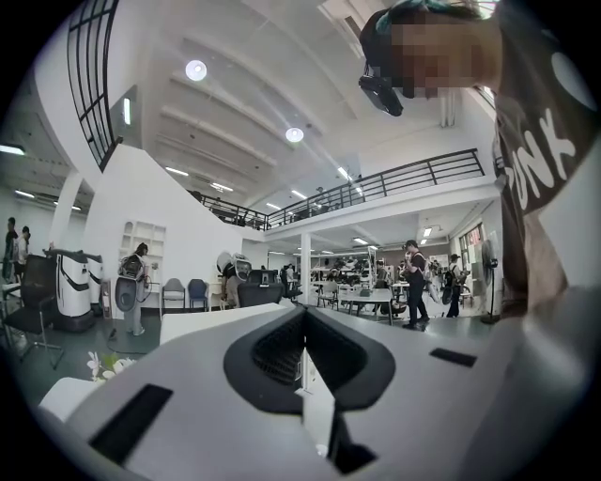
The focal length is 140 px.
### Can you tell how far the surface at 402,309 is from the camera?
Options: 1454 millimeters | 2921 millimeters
2921 millimeters

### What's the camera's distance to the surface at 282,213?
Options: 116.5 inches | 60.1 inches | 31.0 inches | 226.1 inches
226.1 inches

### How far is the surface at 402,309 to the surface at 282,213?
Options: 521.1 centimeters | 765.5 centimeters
521.1 centimeters

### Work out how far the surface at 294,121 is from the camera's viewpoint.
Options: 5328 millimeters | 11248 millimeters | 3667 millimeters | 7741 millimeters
3667 millimeters

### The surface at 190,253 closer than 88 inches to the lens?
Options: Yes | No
No

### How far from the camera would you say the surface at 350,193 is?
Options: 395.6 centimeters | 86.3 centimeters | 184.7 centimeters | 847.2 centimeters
395.6 centimeters

